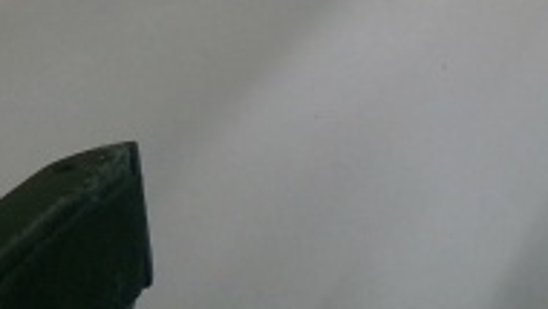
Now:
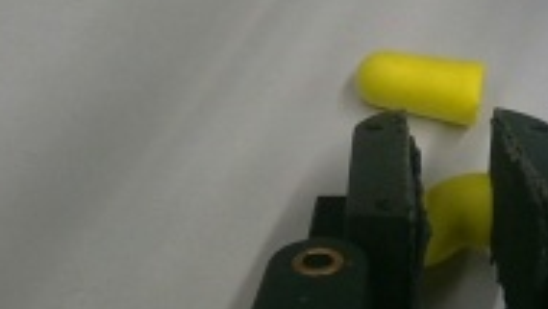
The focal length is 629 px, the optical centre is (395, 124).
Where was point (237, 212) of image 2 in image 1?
out of view
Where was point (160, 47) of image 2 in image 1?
out of view
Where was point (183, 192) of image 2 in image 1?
out of view
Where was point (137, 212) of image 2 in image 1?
out of view
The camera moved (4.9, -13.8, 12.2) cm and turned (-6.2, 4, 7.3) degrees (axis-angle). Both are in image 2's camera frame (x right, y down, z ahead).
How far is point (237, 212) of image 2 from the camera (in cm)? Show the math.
In image 1: out of view, so can't triangulate
Depth by eye ≈ 11.2 cm
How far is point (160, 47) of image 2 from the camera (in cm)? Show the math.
In image 1: out of view, so can't triangulate
Depth by eye ≈ 12.9 cm
